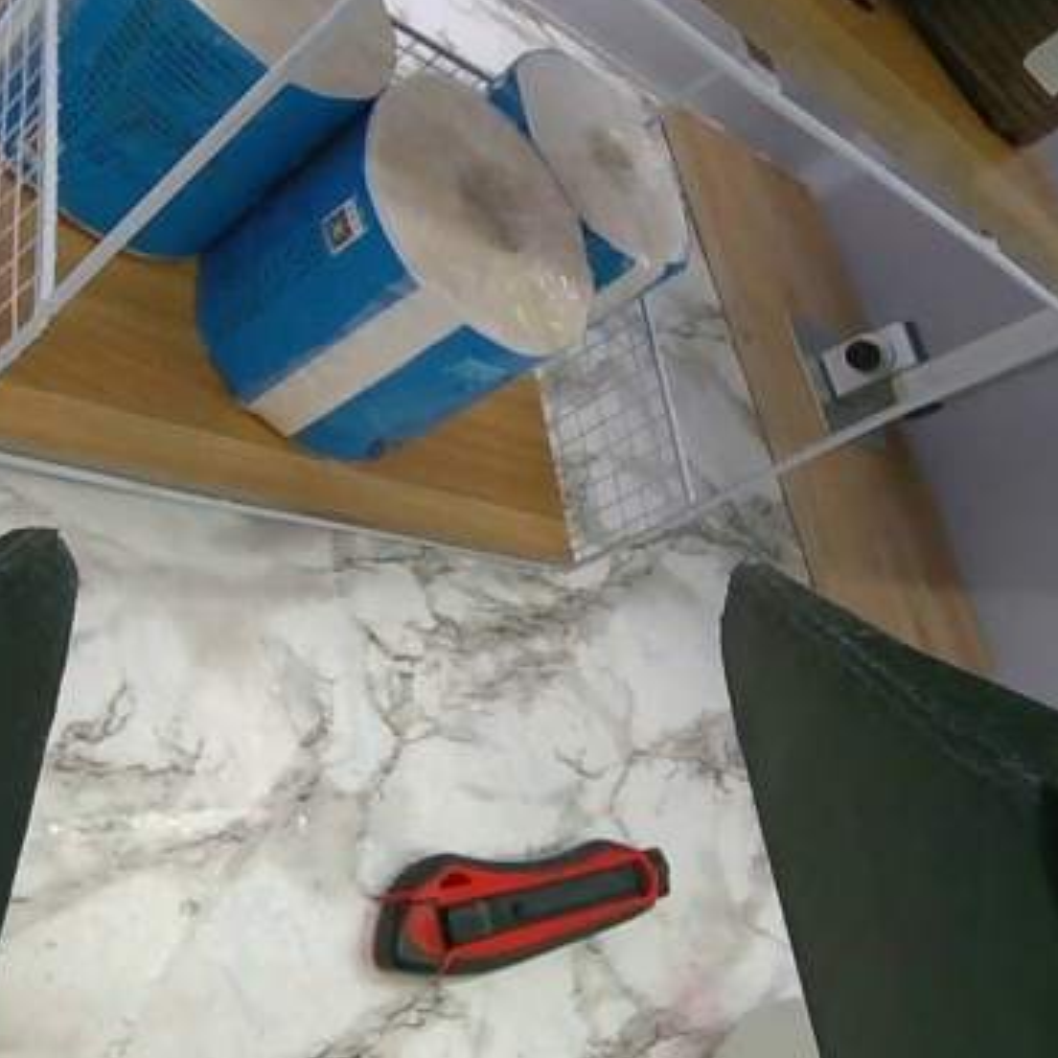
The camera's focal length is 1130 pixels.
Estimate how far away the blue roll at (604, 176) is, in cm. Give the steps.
True size ≈ 11.5 cm
Endpoints: (545, 49), (654, 283)
Apparent size = sqrt((654 - 545)^2 + (283 - 49)^2) = 258 px
Distance = focal length * true size / apparent size = 1130 * 11.5 / 258 = 50.4 cm
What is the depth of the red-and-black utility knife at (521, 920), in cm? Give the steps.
True size ≈ 3.2 cm
Endpoints: (517, 863), (525, 958)
Apparent size = sqrt((525 - 517)^2 + (958 - 863)^2) = 95 px
Distance = focal length * true size / apparent size = 1130 * 3.2 / 95 = 38.1 cm
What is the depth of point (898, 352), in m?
0.80
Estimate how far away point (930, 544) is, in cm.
85.8
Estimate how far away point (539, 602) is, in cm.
51.7
